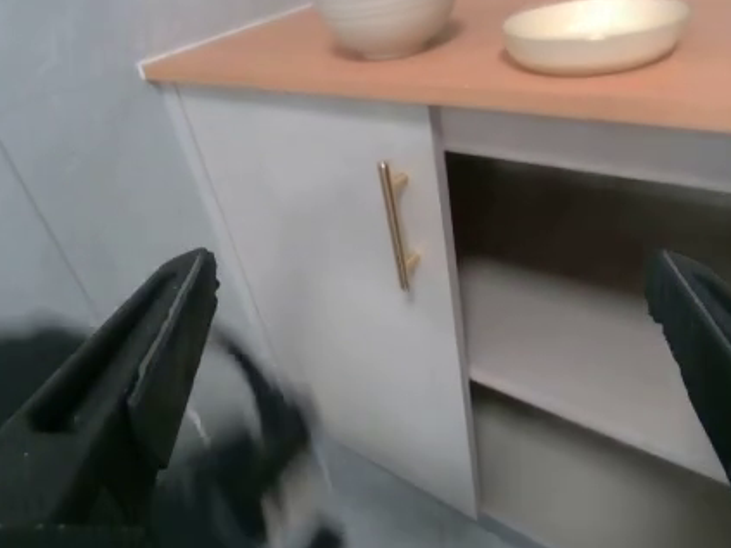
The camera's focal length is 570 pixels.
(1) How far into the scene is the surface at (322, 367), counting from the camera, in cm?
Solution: Its depth is about 92.4 cm.
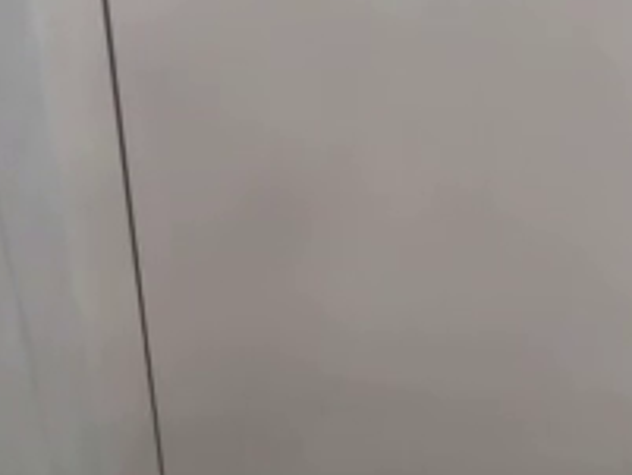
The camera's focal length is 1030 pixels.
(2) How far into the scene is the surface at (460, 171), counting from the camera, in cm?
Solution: Its depth is about 50.9 cm.
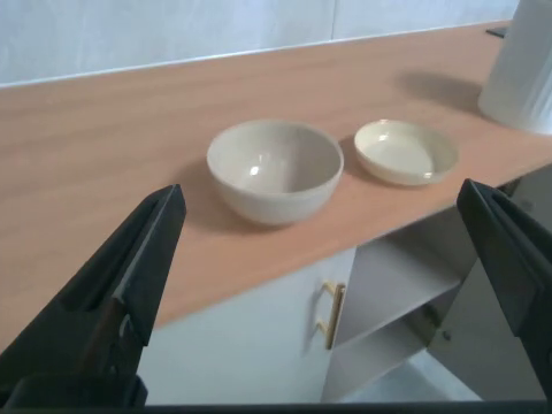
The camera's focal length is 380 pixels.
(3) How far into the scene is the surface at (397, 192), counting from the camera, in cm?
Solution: Its depth is about 45.6 cm.
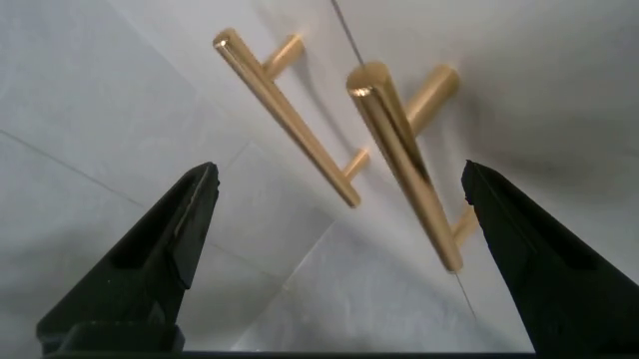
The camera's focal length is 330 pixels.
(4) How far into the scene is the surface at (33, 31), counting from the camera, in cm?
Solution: Its depth is about 37.2 cm.
